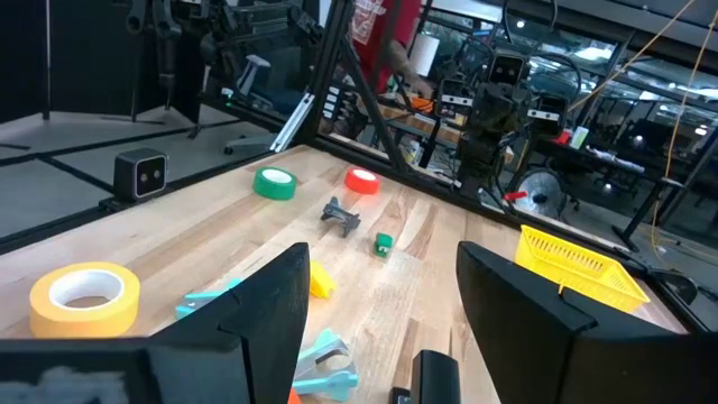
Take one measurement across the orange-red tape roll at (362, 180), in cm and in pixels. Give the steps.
True size ≈ 5.8 cm
Opposite edges: (347, 176), (378, 186)
Size in pixels = sqrt((378 - 347)^2 + (186 - 176)^2) = 33 px
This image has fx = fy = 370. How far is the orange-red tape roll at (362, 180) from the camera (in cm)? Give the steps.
Distance = focal length * true size / size in pixels = 370 * 5.8 / 33 = 65.0 cm
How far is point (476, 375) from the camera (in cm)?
32.6
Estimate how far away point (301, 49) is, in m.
0.960
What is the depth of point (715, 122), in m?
3.650
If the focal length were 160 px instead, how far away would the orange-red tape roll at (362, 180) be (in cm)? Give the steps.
Distance = focal length * true size / size in pixels = 160 * 5.8 / 33 = 28.1 cm
